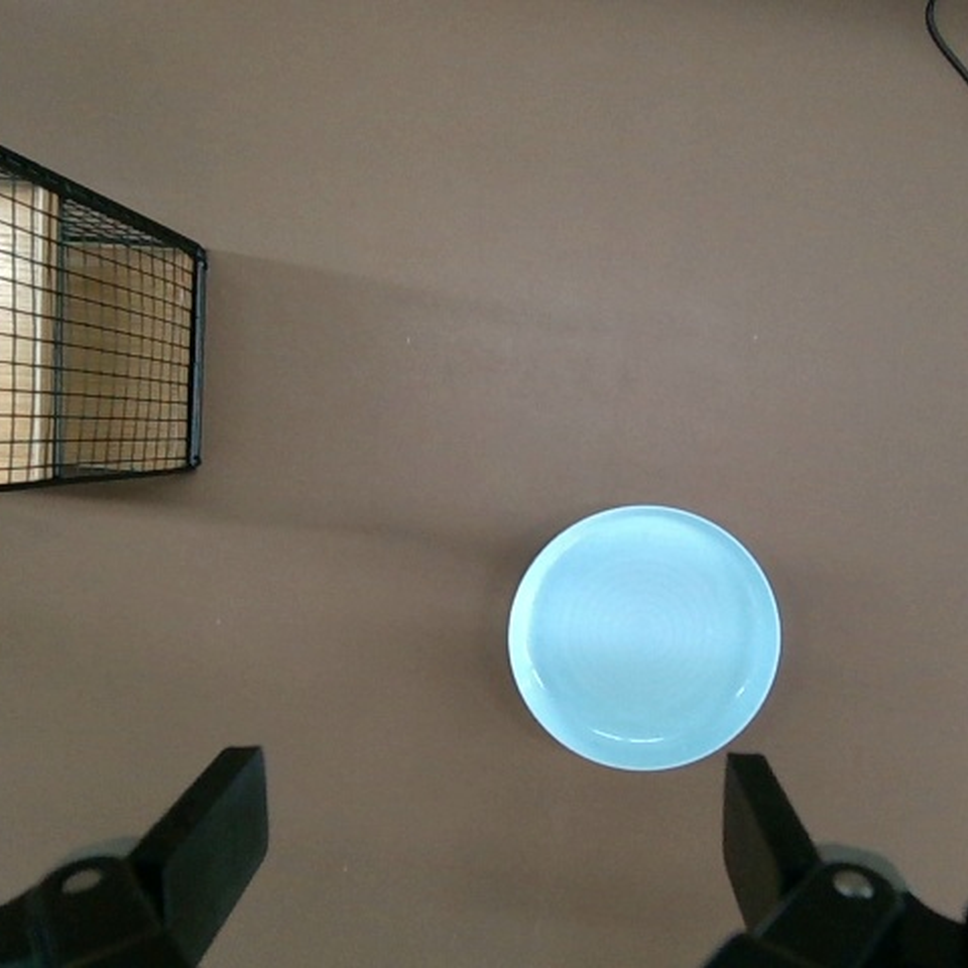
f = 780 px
### How close are the fingertips to the plate at 642,614, distance-wise?
(1) 390 millimetres (2) 827 millimetres (3) 568 millimetres (4) 268 millimetres
(1)

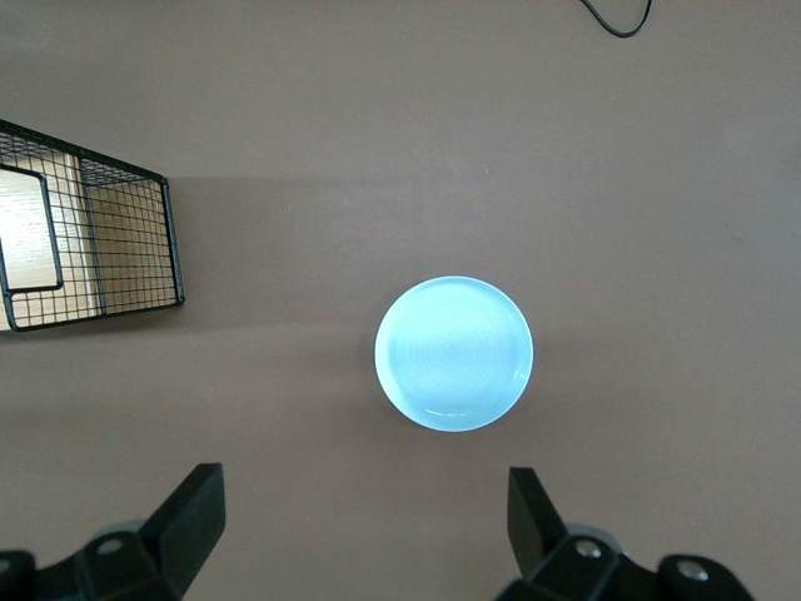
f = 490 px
### How close are the fingertips to the plate at 454,344, distance-wise?
(1) 1612 millimetres (2) 218 millimetres (3) 827 millimetres (4) 425 millimetres
(4)

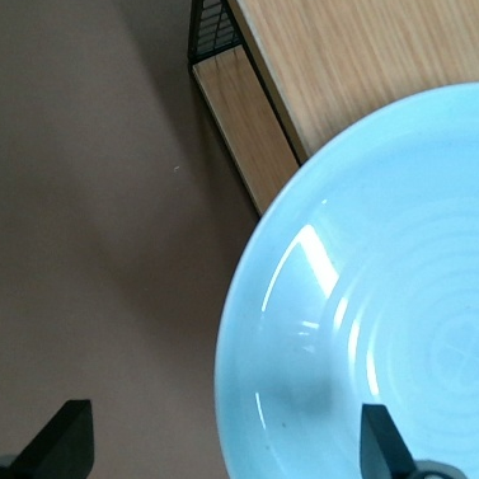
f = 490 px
### How close are the fingertips to the plate at 456,269, distance-wise?
(1) 54 millimetres (2) 33 millimetres (3) 90 millimetres (4) 150 millimetres
(3)

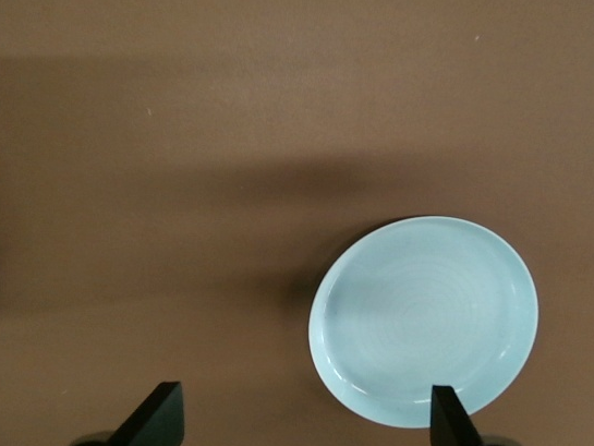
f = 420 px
### How close are the fingertips to the plate at 427,302, distance-wise?
(1) 140 millimetres (2) 284 millimetres (3) 98 millimetres (4) 199 millimetres
(4)

